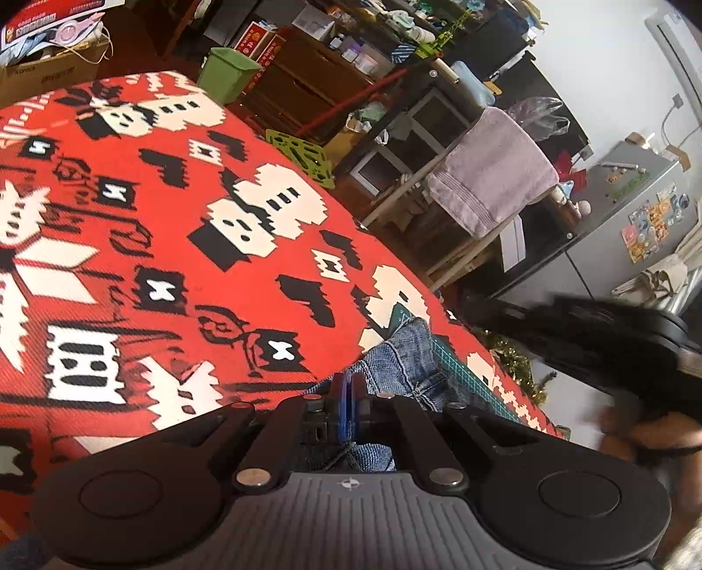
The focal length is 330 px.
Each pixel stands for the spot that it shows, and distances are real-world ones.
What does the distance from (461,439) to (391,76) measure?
1476mm

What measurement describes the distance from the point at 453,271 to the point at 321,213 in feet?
3.159

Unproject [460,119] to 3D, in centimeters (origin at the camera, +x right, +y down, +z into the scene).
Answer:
(53.6, -91.6, 136.6)

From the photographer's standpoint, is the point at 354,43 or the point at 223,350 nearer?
the point at 223,350

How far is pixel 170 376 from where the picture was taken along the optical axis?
121mm

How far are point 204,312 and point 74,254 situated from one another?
7.4 cm

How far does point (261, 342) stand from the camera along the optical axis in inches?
6.42

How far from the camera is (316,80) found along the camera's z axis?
1.243m

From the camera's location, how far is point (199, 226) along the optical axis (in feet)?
0.571

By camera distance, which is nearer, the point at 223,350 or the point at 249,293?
the point at 223,350

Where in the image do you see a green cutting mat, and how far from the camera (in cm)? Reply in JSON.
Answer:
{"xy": [465, 373], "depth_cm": 28.6}

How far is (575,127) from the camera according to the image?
1.272 meters

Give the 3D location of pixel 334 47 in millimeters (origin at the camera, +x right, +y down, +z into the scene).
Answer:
(-77, -1197, 1177)

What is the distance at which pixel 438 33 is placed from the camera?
1109 millimetres

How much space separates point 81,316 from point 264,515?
0.117 m

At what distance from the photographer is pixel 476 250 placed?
3.557 feet

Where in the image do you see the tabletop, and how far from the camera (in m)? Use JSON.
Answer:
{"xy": [167, 246], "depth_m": 0.152}

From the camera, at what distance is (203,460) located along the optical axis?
6.2 cm

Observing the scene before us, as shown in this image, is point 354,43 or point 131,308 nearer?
point 131,308
